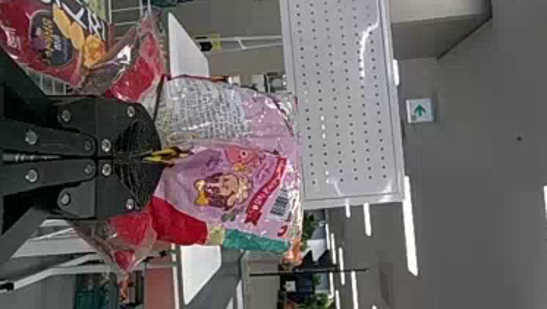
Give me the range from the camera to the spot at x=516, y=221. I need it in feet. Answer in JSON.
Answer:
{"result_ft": 6.9}
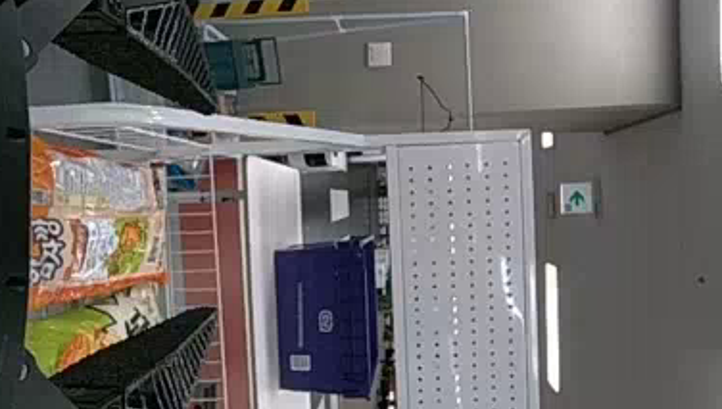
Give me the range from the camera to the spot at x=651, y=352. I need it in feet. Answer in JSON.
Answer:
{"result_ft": 7.8}
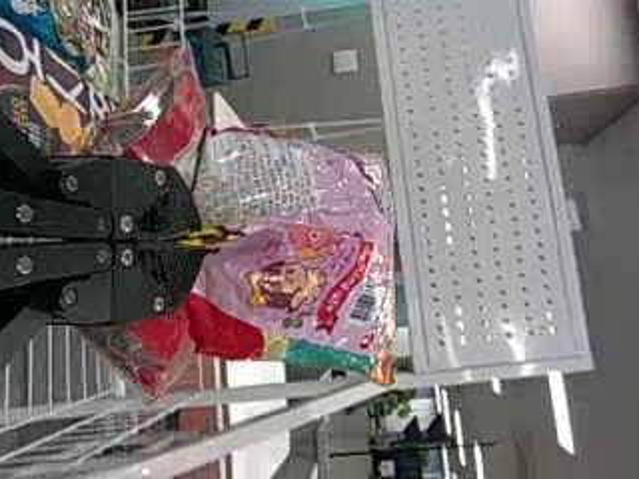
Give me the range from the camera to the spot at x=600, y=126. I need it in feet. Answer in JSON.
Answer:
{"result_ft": 8.4}
